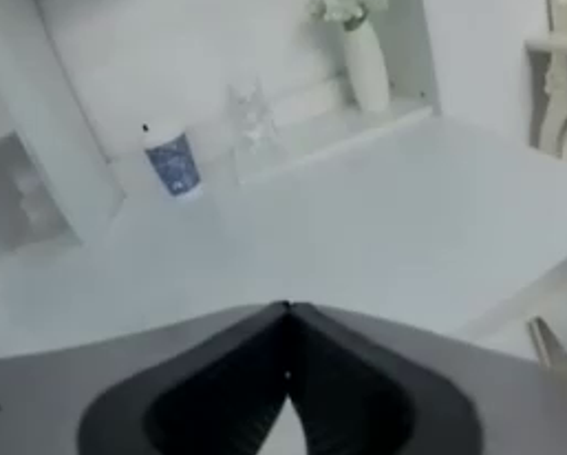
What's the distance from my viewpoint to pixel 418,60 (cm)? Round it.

54

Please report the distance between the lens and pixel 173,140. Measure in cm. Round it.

55

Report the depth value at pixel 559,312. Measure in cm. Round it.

34

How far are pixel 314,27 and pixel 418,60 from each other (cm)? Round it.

25

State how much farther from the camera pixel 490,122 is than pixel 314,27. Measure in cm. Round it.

22

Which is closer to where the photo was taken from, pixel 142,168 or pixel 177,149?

pixel 177,149

